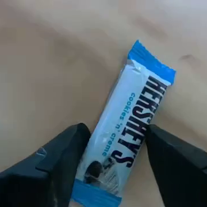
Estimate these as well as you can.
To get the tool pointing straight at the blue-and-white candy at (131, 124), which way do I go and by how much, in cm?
right by 0.6 centimetres, up by 1.2 centimetres
